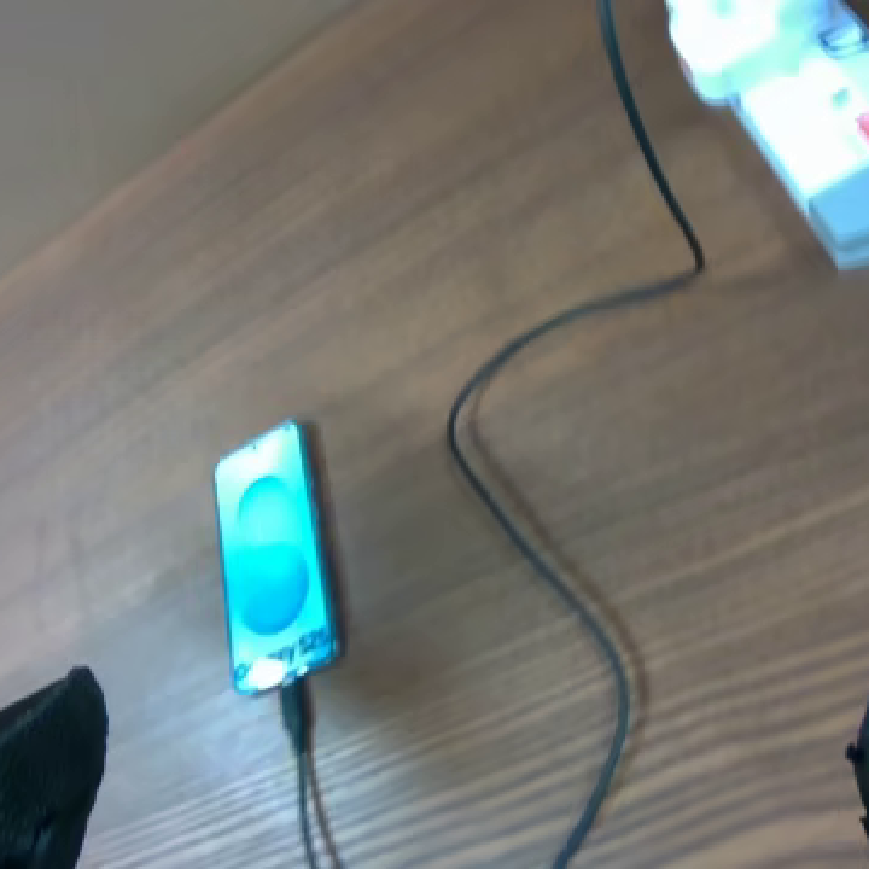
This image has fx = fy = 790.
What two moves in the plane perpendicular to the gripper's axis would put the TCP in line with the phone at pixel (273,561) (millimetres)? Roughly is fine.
119 mm left, 177 mm down
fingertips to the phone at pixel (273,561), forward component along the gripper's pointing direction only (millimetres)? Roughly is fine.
roughly 296 mm
